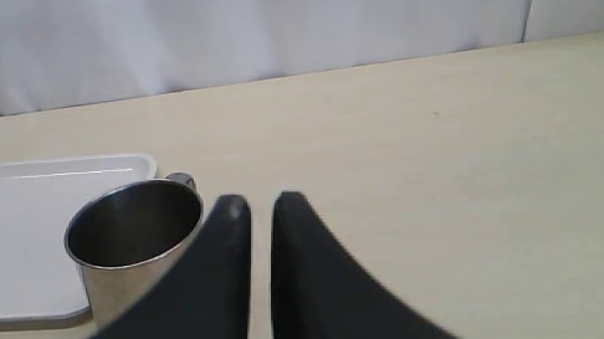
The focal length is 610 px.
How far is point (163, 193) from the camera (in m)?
0.400
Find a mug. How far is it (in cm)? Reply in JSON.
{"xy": [126, 237], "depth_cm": 40.8}
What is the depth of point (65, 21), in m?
0.687
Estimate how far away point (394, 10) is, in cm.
69.8
